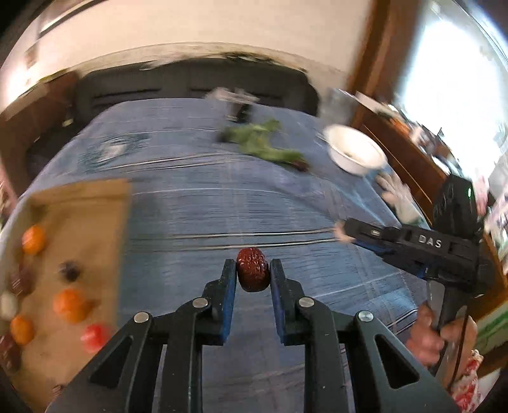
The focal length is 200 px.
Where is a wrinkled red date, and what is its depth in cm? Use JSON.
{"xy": [252, 274], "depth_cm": 11.1}
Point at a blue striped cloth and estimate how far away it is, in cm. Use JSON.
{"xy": [222, 203], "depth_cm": 25.5}
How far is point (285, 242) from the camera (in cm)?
23.5
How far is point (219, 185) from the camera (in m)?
0.275
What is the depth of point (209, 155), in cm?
32.2
